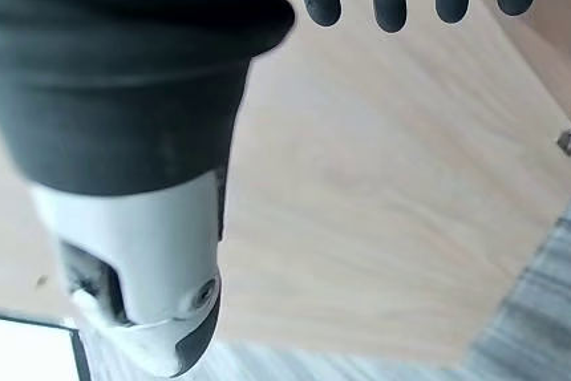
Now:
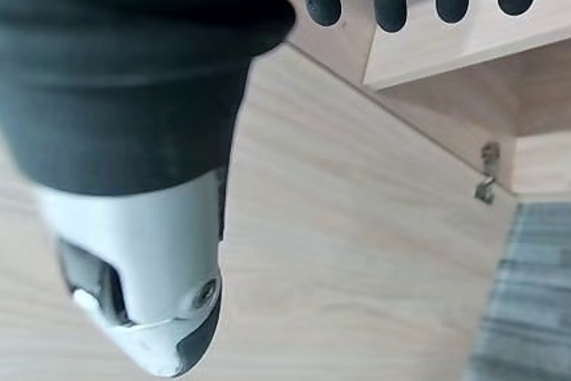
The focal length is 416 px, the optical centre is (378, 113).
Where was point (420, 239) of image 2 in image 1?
[490, 169]
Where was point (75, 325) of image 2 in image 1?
hidden
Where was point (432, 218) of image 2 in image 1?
[508, 151]
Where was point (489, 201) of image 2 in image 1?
[569, 152]
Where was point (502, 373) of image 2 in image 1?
[536, 325]
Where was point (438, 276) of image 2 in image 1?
[498, 213]
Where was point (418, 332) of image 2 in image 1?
[465, 260]
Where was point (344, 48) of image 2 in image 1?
out of view
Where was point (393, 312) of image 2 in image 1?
[447, 233]
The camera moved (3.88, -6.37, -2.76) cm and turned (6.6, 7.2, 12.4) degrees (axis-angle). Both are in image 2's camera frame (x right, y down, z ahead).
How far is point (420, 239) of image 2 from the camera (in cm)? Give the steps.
In image 1: (490, 169)
Lens distortion: small
Without the rotation = (490, 169) rotated by (-6.6, -7.2, -12.4) degrees = (452, 196)
Disparity in y = 196 − 239 = -43 px
Pixels from centre = 196 − 113 = 83 px
Depth = (focal length × move down − pixels from centre × move ahead) / disparity = (416 × (-6.37) − 83 × (-2.76)) / (-43) = (-2649.92 − (-229.08)) / (-43) = -2420.84 / (-43) = 56.3 cm
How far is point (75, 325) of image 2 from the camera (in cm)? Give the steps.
In image 1: hidden, so can't triangulate
Estimated depth ≈ 31.2 cm
